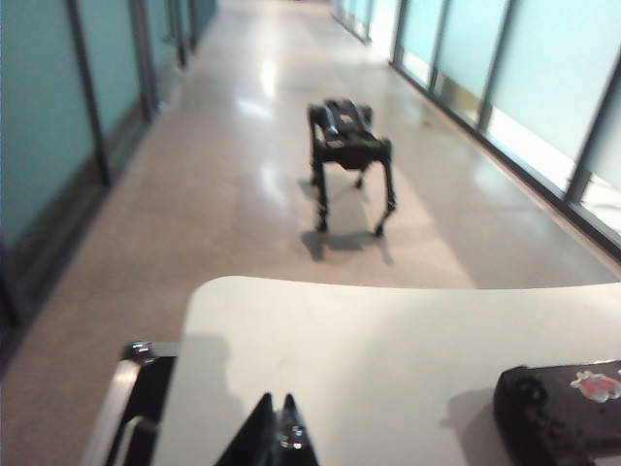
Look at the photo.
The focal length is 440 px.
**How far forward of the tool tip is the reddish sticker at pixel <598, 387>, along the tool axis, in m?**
0.232 meters

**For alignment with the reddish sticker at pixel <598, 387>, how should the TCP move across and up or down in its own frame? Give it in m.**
right: 0.270 meters, then down: 0.248 meters

